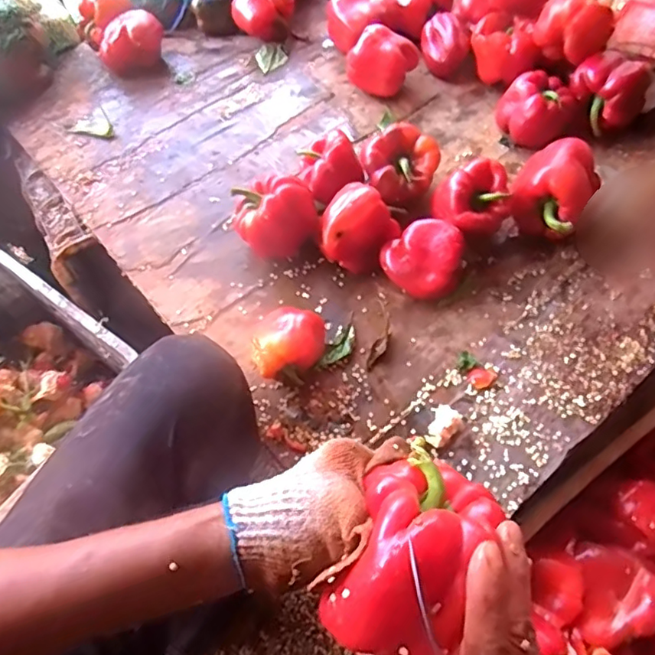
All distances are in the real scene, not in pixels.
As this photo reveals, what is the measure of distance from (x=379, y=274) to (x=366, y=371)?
13.1 cm

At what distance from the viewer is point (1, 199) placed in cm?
102.7

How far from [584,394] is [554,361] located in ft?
0.15

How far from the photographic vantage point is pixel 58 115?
2.751 ft

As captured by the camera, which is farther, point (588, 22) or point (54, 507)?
point (588, 22)

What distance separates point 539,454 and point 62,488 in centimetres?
44.6

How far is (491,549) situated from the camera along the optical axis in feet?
0.86

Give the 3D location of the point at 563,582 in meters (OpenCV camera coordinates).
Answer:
(0.242, 0.261, 0.552)

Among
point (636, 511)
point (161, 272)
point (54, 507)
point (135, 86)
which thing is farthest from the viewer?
point (135, 86)

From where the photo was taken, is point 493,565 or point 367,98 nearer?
point 493,565

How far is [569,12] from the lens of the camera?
714mm

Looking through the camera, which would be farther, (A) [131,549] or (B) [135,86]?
(B) [135,86]

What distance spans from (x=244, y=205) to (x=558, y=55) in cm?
50.2

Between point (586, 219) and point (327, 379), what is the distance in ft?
1.34

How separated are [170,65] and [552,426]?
801 mm

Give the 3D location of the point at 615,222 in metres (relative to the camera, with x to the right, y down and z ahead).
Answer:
(0.378, -0.138, 0.707)

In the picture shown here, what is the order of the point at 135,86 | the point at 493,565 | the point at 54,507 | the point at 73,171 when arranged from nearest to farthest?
the point at 493,565 → the point at 54,507 → the point at 73,171 → the point at 135,86

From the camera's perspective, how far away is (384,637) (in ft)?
0.91

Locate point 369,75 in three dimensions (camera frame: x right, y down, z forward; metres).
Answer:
(0.062, -0.367, 0.786)

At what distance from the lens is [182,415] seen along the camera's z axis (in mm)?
473

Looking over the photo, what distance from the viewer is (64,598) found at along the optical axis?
0.999 ft

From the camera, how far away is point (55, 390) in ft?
2.59

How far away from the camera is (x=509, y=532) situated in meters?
0.29
